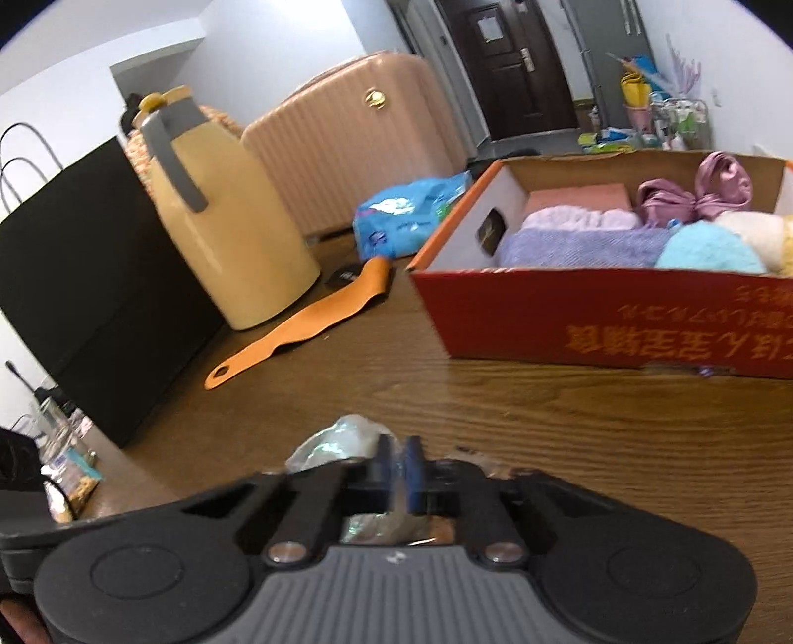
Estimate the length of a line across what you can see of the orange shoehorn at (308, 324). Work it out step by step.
True size ~ 20.0 cm
Edges: (230, 379), (390, 268)
Apparent size = sqrt((390 - 230)**2 + (379 - 268)**2) = 195 px
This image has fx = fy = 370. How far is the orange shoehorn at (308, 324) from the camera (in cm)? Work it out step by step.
Depth = focal length * true size / apparent size = 370 * 20.0 / 195 = 37.9 cm
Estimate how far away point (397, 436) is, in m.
0.216
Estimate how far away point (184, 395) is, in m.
0.375
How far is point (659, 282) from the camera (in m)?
0.134
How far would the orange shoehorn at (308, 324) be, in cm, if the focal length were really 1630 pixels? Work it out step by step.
Depth = focal length * true size / apparent size = 1630 * 20.0 / 195 = 167.2 cm
